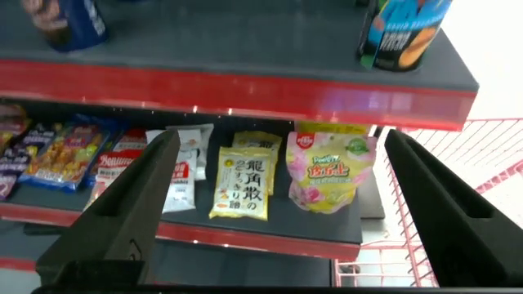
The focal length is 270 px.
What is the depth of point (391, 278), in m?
0.945
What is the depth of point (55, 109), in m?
0.818
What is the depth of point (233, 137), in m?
0.757
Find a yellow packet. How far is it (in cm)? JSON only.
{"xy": [243, 162], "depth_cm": 67.2}
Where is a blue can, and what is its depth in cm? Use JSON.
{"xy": [68, 20], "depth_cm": 26.6}
